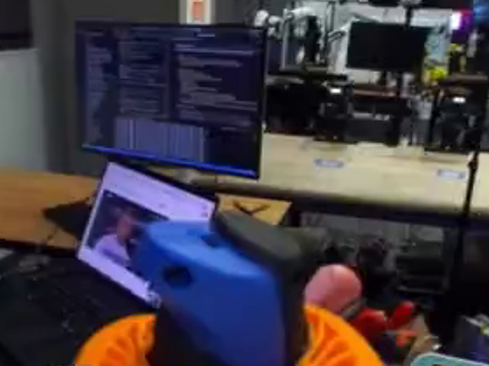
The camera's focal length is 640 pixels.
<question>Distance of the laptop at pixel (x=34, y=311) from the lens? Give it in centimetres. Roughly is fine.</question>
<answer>102 centimetres</answer>
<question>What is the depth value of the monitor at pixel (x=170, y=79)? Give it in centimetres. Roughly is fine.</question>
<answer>162 centimetres</answer>
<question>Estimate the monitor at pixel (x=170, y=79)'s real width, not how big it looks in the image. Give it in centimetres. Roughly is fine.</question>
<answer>35 centimetres</answer>
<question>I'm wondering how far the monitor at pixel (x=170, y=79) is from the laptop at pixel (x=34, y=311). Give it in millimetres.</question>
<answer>824 millimetres</answer>
